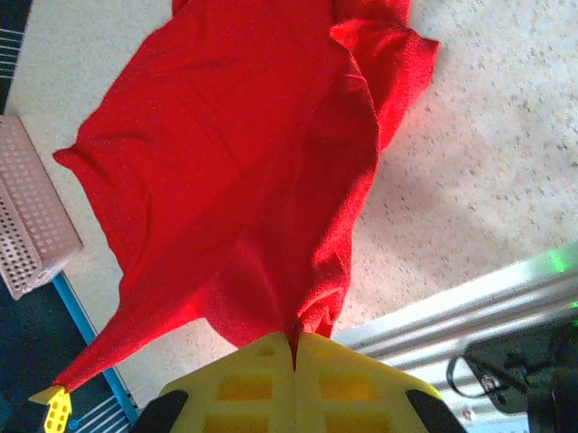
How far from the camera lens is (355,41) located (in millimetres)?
293

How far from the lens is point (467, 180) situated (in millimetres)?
300

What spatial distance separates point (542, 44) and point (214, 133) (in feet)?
1.078

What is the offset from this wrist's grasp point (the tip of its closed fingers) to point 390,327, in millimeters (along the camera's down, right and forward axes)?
(81, 106, 284)

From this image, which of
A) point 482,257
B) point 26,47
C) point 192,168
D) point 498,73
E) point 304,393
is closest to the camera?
point 304,393

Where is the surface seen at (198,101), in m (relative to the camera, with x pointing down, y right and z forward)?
(-0.145, -0.112, 0.430)

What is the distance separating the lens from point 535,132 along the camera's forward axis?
0.266 meters

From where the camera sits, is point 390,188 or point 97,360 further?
point 97,360

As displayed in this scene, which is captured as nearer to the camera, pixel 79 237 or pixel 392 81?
pixel 392 81

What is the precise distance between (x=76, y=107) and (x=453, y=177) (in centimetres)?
60.7

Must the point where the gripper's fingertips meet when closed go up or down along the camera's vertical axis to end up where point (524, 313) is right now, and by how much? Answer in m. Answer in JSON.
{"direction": "down", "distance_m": 0.047}

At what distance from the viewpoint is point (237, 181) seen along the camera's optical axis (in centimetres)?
43.2

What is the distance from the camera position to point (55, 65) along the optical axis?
600 mm

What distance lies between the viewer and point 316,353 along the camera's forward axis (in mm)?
78

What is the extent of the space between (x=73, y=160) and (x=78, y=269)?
27.9cm

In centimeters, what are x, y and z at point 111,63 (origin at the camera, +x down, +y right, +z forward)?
(-23.2, -26.4, 51.8)

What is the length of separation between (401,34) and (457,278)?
0.217 metres

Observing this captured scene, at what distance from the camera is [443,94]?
11.53 inches

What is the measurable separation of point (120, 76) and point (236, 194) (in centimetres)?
25.3

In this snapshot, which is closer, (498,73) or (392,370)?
(392,370)

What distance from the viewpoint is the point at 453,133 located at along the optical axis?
29.6 cm

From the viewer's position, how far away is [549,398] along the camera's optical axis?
0.657 feet

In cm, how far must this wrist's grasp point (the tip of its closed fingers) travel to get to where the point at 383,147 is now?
26.1

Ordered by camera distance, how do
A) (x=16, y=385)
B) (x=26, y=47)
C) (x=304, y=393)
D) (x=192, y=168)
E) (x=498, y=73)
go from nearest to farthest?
(x=304, y=393)
(x=498, y=73)
(x=192, y=168)
(x=26, y=47)
(x=16, y=385)

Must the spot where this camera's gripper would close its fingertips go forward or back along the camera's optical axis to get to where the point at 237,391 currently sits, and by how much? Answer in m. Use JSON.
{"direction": "back", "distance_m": 0.020}

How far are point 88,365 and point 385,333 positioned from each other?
398 mm

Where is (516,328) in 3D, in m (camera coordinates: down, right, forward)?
(0.097, 0.201, 0.311)
